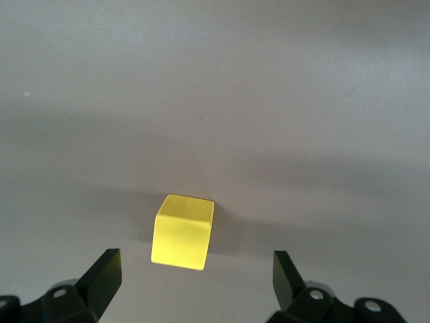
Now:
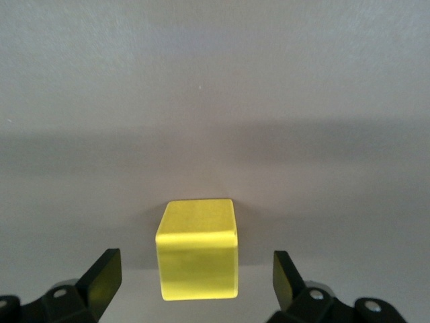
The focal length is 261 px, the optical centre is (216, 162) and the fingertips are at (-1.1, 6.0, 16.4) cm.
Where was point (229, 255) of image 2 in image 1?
[203, 238]
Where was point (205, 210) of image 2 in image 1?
[193, 205]
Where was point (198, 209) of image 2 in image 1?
[188, 203]
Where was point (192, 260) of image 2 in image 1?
[177, 237]
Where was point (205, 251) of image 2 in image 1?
[188, 232]
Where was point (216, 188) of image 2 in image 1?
[204, 192]
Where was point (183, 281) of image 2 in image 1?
[168, 250]
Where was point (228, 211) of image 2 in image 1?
[209, 209]
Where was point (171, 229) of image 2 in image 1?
[168, 213]
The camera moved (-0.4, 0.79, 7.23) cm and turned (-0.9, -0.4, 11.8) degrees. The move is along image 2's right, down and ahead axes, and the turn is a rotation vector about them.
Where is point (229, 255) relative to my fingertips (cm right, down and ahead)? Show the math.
In image 1: (203, 238)
Lens distortion: small
Without the rotation = (203, 238) rotated by (0.9, 0.4, -11.8) degrees = (220, 234)
Shift in y = 234 - 255 = -21 px
Pixels from centre = 234 - 162 = 72 px
Depth = (focal length × move down - pixels from centre × move ahead) / shift = (261 × 0.79 - 72 × 7.23) / (-21) = (206.19 - 520.56) / (-21) = -314.37 / (-21) = 15.0 cm
Right of the camera = (x - centre x) × depth / focal length = (229 - 216) × 15.0 / 261 = 0.7 cm
Down from the camera = (y - centre y) × depth / focal length = (255 - 162) × 15.0 / 261 = 5.3 cm
From the fingertips = (right, down, depth) - fingertips = (0.7, 5.3, 15.0) - (-1.1, 6.0, 16.4) = (1.8, -0.7, -1.4) cm
Between the fingers? yes
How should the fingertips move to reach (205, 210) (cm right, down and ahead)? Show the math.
In image 1: (193, 205)
Lens distortion: small
Without the rotation = (193, 205) rotated by (0.9, 0.4, -11.8) degrees = (204, 204)
Shift in y = 204 - 210 = -6 px, too small to triangulate
Depth by eye ≈ 18.7 cm
Right of the camera = (x - centre x) × depth / focal length = (205 - 216) × 18.7 / 261 = -0.8 cm
Down from the camera = (y - centre y) × depth / focal length = (210 - 162) × 18.7 / 261 = 3.4 cm
From the fingertips = (right, down, depth) - fingertips = (-0.8, 3.4, 18.7) - (-1.1, 6.0, 16.4) = (0.3, -2.6, 2.3) cm
Between the fingers? no
